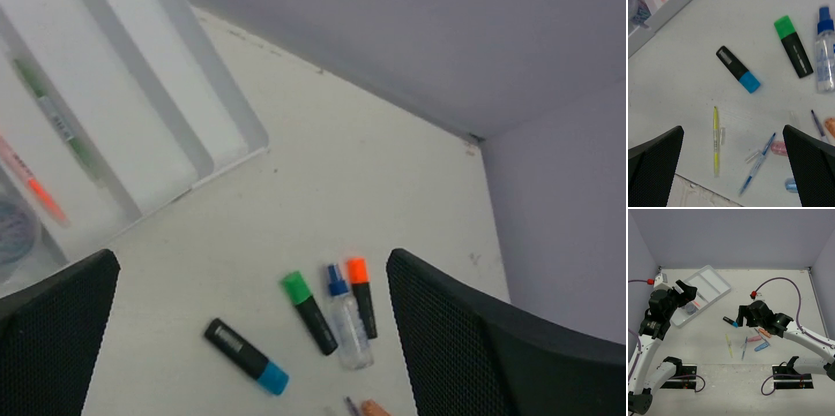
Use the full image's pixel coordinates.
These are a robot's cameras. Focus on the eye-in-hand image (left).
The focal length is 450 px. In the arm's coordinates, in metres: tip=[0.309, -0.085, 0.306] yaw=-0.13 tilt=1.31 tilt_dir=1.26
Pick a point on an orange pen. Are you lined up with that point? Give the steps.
Orange pen: pixel (10, 160)
Where the gripper would land if lowered straight down: (59, 354)
Error right in the picture: about -0.069 m
Error up in the picture: about 0.160 m
Picture right, in the arm's axes = (cos(yaw), sin(yaw)) = (cos(-0.13), sin(-0.13)) = (0.992, -0.130)
Picture up, in the arm's axes = (-sin(yaw), cos(yaw)) = (0.130, 0.992)
Move = error right * picture right + error up * picture up = -0.069 * (0.992, -0.130) + 0.160 * (0.130, 0.992) = (-0.048, 0.168) m
Goal = tip + move = (0.309, -0.085) + (-0.048, 0.168) = (0.261, 0.083) m
Length of the move = sqrt((-0.048)^2 + 0.168^2) = 0.175 m
Lined up (within 0.02 m)? 0.175 >= 0.02, so no
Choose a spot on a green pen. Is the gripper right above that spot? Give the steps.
Green pen: pixel (46, 110)
Where the gripper would land if lowered straight down: (59, 354)
Error right in the picture: about -0.052 m
Error up in the picture: about 0.219 m
Picture right, in the arm's axes = (cos(yaw), sin(yaw)) = (cos(-0.13), sin(-0.13)) = (0.992, -0.130)
Picture up, in the arm's axes = (-sin(yaw), cos(yaw)) = (0.130, 0.992)
Move = error right * picture right + error up * picture up = -0.052 * (0.992, -0.130) + 0.219 * (0.130, 0.992) = (-0.023, 0.224) m
Goal = tip + move = (0.309, -0.085) + (-0.023, 0.224) = (0.286, 0.139) m
Length of the move = sqrt((-0.023)^2 + 0.224^2) = 0.225 m
Lined up (within 0.02 m)? 0.225 >= 0.02, so no
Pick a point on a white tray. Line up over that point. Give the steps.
White tray: pixel (177, 74)
Where the gripper would land if lowered straight down: (59, 354)
Error right in the picture: about 0.075 m
Error up in the picture: about 0.322 m
Picture right, in the arm's axes = (cos(yaw), sin(yaw)) = (cos(-0.13), sin(-0.13)) = (0.992, -0.130)
Picture up, in the arm's axes = (-sin(yaw), cos(yaw)) = (0.130, 0.992)
Move = error right * picture right + error up * picture up = 0.075 * (0.992, -0.130) + 0.322 * (0.130, 0.992) = (0.116, 0.310) m
Goal = tip + move = (0.309, -0.085) + (0.116, 0.310) = (0.425, 0.225) m
Length of the move = sqrt(0.116^2 + 0.310^2) = 0.331 m
Lined up to begin with (within 0.02 m)? 0.331 >= 0.02, so no
